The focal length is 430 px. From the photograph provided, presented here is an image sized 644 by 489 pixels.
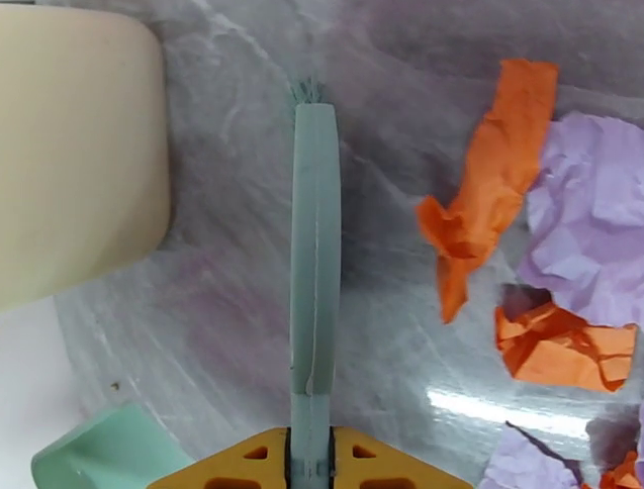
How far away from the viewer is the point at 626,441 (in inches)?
5.23

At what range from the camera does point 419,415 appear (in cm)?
19.5

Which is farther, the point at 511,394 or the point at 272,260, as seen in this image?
the point at 272,260

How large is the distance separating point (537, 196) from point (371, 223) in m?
0.075

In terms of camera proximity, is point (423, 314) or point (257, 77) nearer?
point (423, 314)

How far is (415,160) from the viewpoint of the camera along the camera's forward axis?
0.170 m

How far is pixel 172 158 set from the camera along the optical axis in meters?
0.262

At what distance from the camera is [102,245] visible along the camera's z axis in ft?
0.762

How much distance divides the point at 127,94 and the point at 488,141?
20.2cm

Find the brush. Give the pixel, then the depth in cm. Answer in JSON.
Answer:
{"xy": [313, 247], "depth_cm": 7.7}

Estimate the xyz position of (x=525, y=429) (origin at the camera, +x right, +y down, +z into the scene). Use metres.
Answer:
(0.093, 0.085, 0.163)

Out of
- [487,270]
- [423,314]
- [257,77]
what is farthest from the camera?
[257,77]

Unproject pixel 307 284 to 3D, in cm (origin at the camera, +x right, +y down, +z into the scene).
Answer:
(-0.3, 0.7, 7.7)

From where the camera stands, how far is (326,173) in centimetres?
8.0

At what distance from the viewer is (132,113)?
0.758ft

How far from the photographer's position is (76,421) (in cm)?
59.8

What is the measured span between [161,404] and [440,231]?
320 mm

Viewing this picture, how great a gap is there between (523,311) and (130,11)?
322mm
